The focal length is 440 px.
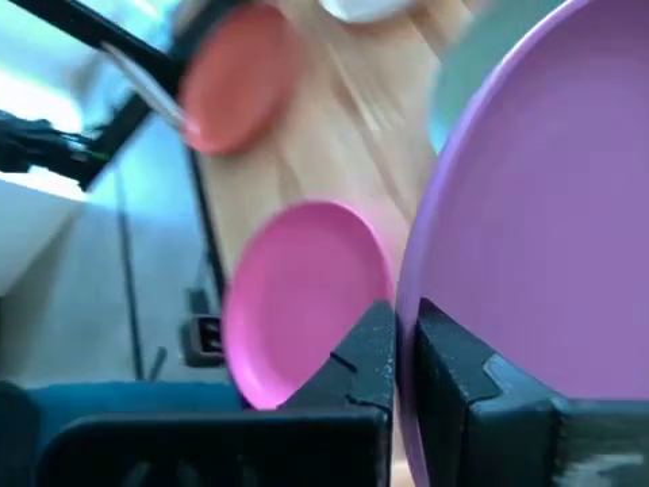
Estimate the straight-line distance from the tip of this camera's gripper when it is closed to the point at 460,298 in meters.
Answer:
0.027

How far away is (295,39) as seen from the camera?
52.8 cm

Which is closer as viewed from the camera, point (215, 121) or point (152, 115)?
point (215, 121)

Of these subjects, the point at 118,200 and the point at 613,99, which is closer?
the point at 613,99

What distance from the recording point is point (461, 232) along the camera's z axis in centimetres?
12.5

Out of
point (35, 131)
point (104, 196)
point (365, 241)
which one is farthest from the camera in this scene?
point (104, 196)

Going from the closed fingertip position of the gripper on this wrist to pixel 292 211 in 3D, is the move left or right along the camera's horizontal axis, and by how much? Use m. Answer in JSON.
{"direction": "left", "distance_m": 0.049}

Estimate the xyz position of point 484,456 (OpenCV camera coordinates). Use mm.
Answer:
(21, 27, 54)

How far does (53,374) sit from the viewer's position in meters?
2.617

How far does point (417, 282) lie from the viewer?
94 mm

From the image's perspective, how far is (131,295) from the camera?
2.291m

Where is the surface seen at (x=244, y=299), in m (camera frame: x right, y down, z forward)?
(-0.080, 0.057, 0.452)

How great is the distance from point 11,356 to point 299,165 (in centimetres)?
337.8

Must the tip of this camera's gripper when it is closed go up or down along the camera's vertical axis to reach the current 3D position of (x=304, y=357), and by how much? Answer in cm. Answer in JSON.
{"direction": "down", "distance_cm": 8.6}

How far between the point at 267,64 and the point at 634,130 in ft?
1.563

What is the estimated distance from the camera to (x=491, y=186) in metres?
0.129

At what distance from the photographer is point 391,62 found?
16.70 inches

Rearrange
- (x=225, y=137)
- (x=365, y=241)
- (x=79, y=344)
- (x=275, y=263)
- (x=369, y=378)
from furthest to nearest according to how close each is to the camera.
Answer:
(x=79, y=344)
(x=225, y=137)
(x=275, y=263)
(x=365, y=241)
(x=369, y=378)

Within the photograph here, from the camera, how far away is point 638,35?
0.136 m

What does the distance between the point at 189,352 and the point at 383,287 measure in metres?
0.197

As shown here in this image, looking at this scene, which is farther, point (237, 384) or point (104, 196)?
point (104, 196)

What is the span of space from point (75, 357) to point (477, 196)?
282.1 cm

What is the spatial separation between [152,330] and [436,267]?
7.152 ft

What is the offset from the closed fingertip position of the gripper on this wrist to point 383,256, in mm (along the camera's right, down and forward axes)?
(29, -8, 250)

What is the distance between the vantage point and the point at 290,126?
49.8cm

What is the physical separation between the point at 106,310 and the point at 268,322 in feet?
7.447

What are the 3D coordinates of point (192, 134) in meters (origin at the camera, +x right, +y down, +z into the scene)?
(-0.168, -0.140, 0.582)
